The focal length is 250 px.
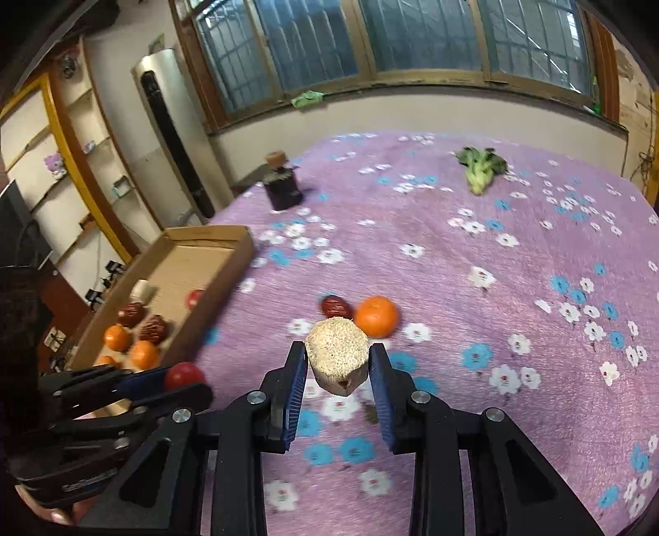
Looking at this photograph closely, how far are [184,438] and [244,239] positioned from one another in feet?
0.893

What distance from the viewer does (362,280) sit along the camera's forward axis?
0.245 meters

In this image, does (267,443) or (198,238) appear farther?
(198,238)

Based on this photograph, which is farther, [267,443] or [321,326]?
[321,326]

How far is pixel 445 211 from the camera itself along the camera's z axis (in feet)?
0.962

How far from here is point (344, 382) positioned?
11.0 centimetres

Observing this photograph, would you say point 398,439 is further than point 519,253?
No

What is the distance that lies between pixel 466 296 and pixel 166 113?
195.9 cm

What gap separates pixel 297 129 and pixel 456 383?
5.309 ft

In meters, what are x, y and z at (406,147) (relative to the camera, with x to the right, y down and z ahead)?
(0.154, -0.300, 0.486)

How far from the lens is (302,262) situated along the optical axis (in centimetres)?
28.4

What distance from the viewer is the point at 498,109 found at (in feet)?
2.522

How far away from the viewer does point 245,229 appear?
12.01 inches

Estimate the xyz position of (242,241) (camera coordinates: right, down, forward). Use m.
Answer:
(-0.115, -0.052, 0.296)

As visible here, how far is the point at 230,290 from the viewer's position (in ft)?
0.934

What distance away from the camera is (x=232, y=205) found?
1.485 ft

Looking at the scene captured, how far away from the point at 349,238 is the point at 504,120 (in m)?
1.143

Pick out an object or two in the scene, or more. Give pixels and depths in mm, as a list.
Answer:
- pale spongy cut chunk (337,356): 110 mm
